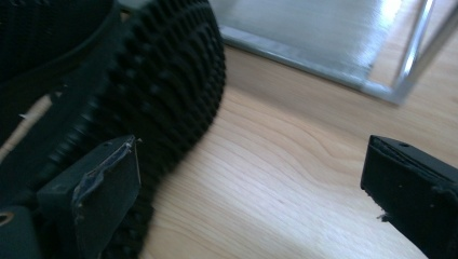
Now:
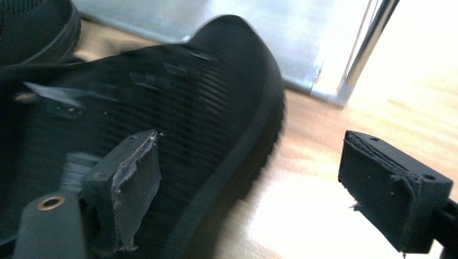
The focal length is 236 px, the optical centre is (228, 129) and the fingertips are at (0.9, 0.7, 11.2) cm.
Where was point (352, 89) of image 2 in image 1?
[413, 86]
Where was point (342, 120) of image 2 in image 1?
[399, 119]
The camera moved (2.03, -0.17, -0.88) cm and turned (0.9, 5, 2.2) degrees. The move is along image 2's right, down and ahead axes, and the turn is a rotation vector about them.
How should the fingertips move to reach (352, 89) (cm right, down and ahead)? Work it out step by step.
In image 1: (413, 86)
Lens distortion: small
Corrected for the turn = (413, 86) rotated by (-0.9, -5, -2.2) degrees = (380, 86)
Parallax in x = 380 − 352 = 28 px
Pixels from centre = 380 − 228 = 152 px
Depth = (focal length × move right − pixels from centre × move ahead) ÷ parallax = (236 × 2.03 − 152 × (-0.88)) ÷ 28 = (479.08 − (-133.76)) ÷ 28 = 612.84 ÷ 28 = 21.9 cm
Right of the camera = (x − centre x) × depth ÷ focal length = (352 − 228) × 21.9 ÷ 236 = 11.5 cm
Down from the camera = (y − centre y) × depth ÷ focal length = (89 − 129) × 21.9 ÷ 236 = -3.7 cm
Offset = (right, down, depth) − fingertips = (11.5, -3.7, 21.9) − (0.9, 0.7, 11.2) = (10.6, -4.4, 10.7) cm
Between the fingers? no
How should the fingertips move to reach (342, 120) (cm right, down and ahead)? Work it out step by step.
In image 1: (399, 119)
Lens distortion: small
Corrected for the turn = (399, 119) rotated by (-0.9, -5, -2.2) degrees = (369, 117)
Parallax in x = 369 − 342 = 27 px
Pixels from centre = 369 − 228 = 141 px
Depth = (focal length × move right − pixels from centre × move ahead) ÷ parallax = (236 × 2.03 − 141 × (-0.88)) ÷ 27 = (479.08 − (-124.08)) ÷ 27 = 603.16 ÷ 27 = 22.3 cm
Right of the camera = (x − centre x) × depth ÷ focal length = (342 − 228) × 22.3 ÷ 236 = 10.8 cm
Down from the camera = (y − centre y) × depth ÷ focal length = (120 − 129) × 22.3 ÷ 236 = -0.9 cm
Offset = (right, down, depth) − fingertips = (10.8, -0.9, 22.3) − (0.9, 0.7, 11.2) = (9.9, -1.6, 11.1) cm
Between the fingers? no
